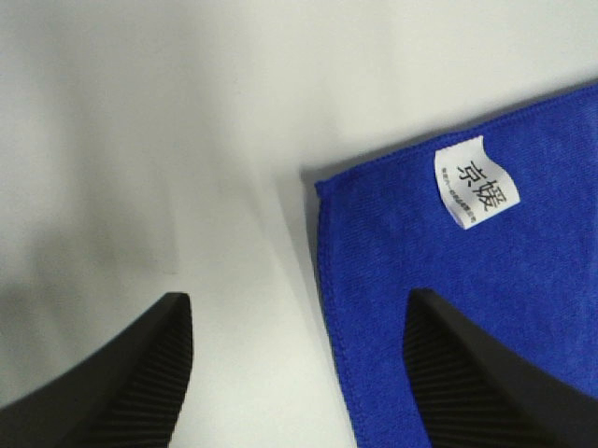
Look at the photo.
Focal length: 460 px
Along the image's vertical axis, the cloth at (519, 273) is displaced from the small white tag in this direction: down.
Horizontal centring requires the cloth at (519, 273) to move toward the left.
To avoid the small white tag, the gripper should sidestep left.
